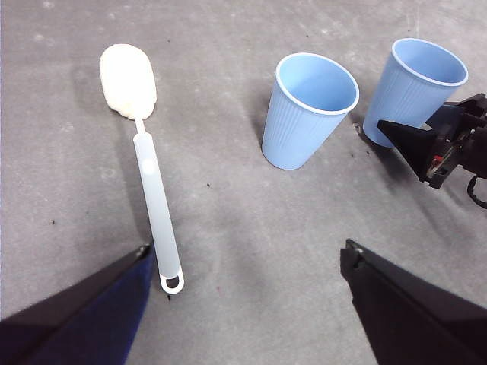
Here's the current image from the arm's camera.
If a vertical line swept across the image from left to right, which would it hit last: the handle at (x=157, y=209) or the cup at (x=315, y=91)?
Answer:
the cup
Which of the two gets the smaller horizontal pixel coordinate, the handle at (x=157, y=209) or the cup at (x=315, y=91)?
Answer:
the handle
